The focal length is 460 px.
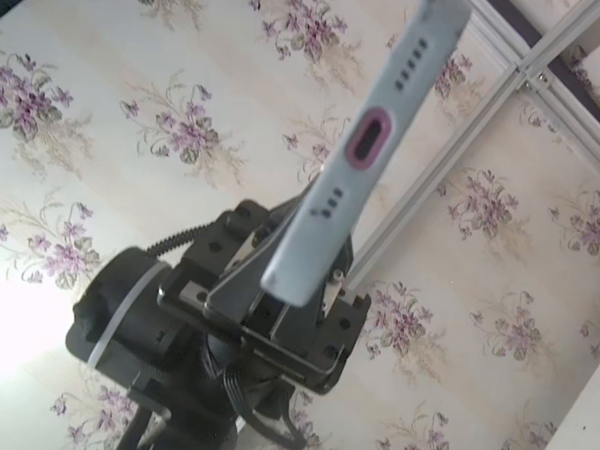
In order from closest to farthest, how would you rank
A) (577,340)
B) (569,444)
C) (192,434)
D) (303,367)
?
(303,367) < (192,434) < (569,444) < (577,340)

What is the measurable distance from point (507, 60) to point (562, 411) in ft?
1.83

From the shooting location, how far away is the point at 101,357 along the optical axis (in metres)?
0.33

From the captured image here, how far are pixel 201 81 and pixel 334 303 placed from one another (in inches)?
21.51

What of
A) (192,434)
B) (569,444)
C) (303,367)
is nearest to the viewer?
(303,367)

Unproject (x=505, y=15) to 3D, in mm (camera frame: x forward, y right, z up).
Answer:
(706, 338, 327)

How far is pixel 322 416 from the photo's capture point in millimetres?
692

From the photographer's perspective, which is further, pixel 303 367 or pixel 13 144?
pixel 13 144

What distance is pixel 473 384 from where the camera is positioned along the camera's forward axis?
688 mm

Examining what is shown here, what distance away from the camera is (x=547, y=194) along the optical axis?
0.71 meters

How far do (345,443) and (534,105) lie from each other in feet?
1.96

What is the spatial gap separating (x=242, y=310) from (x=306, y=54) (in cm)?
57.8

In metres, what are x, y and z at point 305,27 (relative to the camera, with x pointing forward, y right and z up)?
(0.742, 0.018, 0.284)

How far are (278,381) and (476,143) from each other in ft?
1.83

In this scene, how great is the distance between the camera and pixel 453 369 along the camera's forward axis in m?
0.69

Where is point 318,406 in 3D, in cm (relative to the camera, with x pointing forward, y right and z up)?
(69.3, 3.3, -25.2)

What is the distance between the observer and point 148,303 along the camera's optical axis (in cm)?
31.7

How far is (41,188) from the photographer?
729mm

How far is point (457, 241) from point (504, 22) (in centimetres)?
34.1

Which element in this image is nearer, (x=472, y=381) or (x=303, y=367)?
(x=303, y=367)

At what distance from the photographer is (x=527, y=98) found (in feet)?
2.34

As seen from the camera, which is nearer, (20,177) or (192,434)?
(192,434)

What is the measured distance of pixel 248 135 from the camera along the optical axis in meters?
0.73
